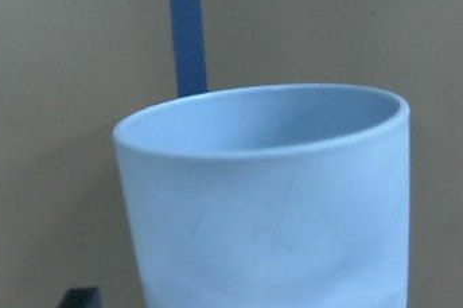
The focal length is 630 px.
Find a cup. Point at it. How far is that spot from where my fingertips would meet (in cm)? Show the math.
Where the fingertips would meet: pixel (287, 297), depth ≈ 16.0 cm
Cup: pixel (267, 193), depth ≈ 15.4 cm
Ahead = object depth - fingertip depth = 15.4 - 16.0 = -0.6 cm
Right of the fingertips ≈ -0.5 cm
Down from the fingertips ≈ -2.8 cm
Distance = √(ahead² + right² + down²) = √((-0.6)² + (-0.5)² + (-2.8)²) = 2.9 cm
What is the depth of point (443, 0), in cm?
22.4
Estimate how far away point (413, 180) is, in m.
0.23
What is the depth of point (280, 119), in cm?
21.1
